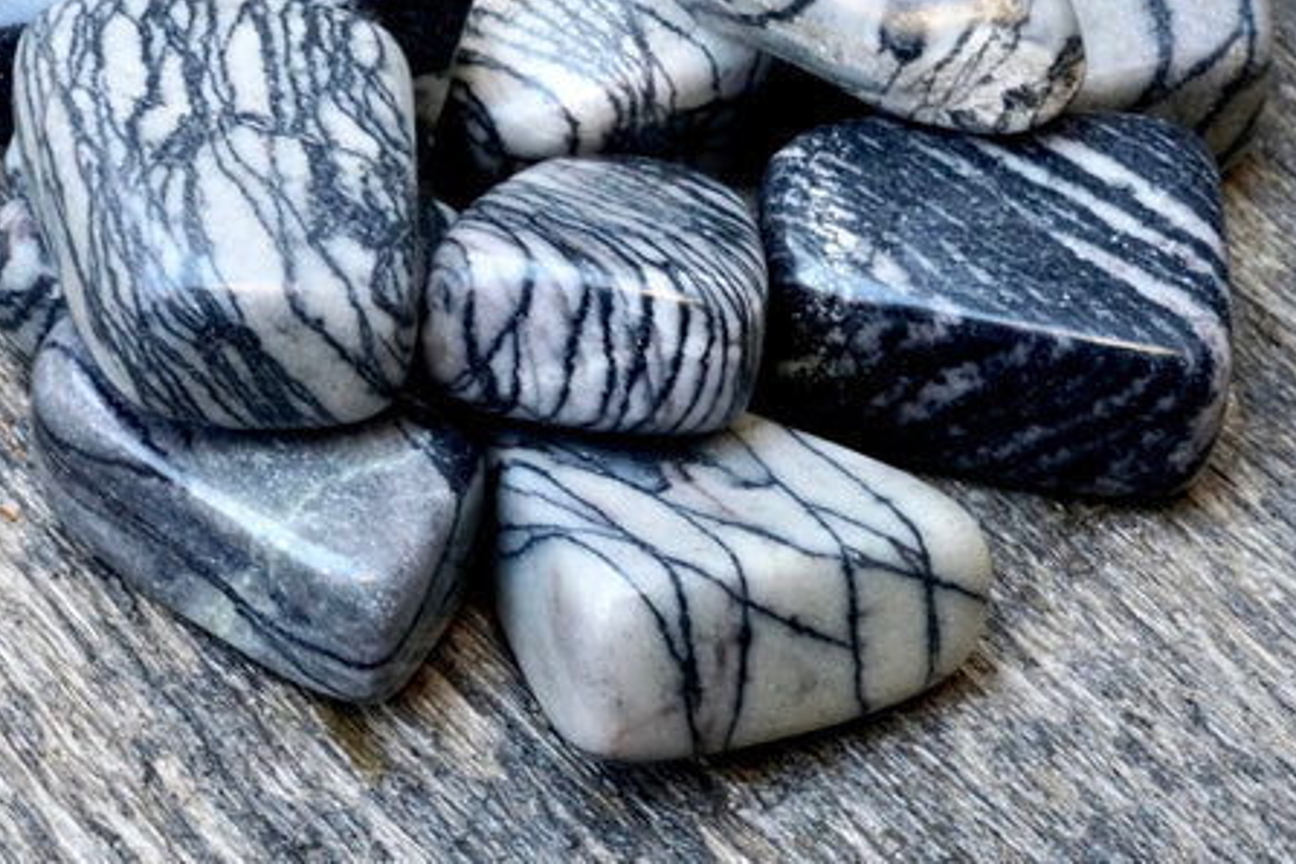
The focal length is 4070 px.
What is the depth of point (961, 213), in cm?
21.4
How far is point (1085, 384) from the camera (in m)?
0.210
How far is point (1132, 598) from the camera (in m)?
0.213
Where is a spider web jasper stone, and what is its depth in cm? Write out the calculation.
Position in the image: (726, 587)
Edges: (500, 587), (987, 592)
Apparent span = √((987 − 500)² + (592 − 587)²) = 487 px
Real span ≈ 2.4 cm
Distance from the camera = focal length × real span ÷ apparent span = 4070 × 2.4 ÷ 487 = 20.1 cm
